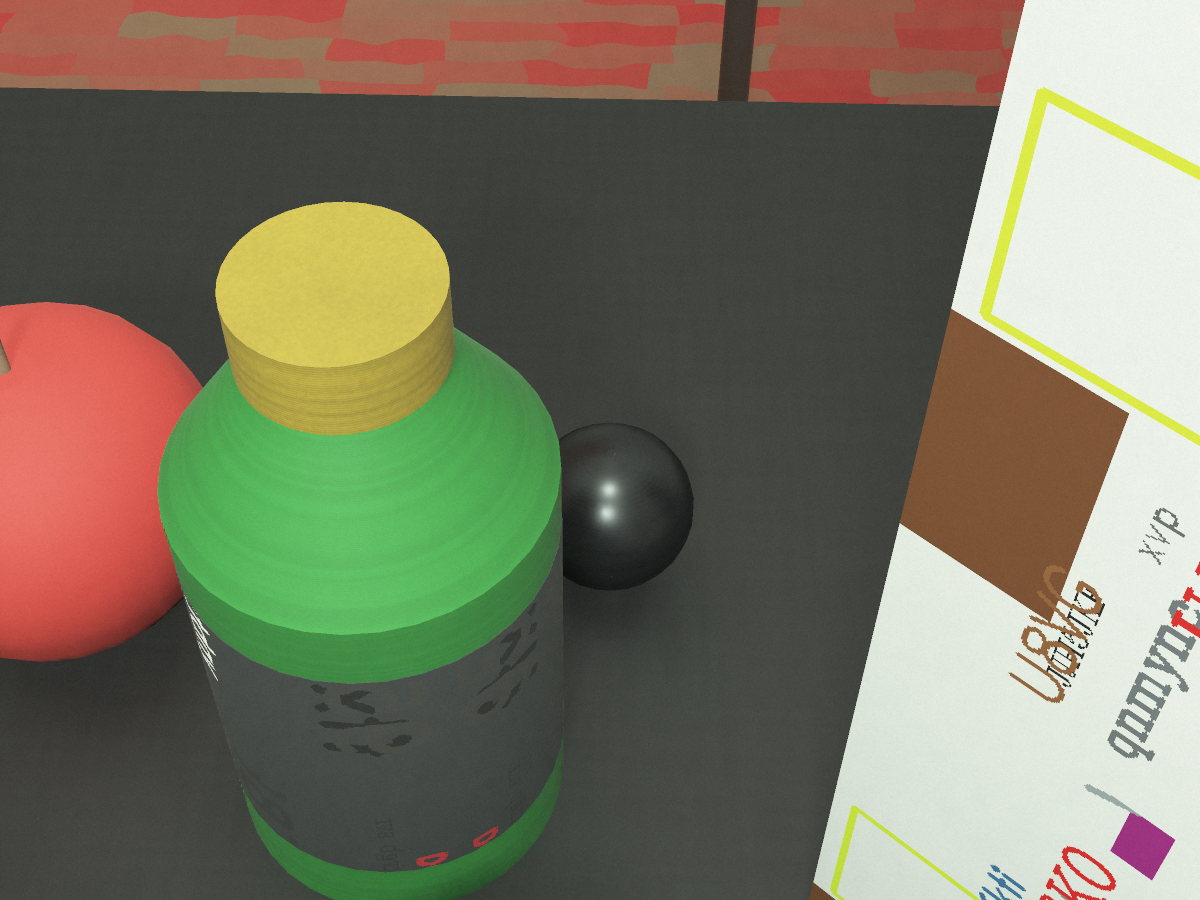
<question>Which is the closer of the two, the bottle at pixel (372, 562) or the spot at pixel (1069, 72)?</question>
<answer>spot at pixel (1069, 72)</answer>
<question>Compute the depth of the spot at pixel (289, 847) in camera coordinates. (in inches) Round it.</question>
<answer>12</answer>
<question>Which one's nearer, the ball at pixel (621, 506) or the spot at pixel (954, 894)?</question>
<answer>spot at pixel (954, 894)</answer>
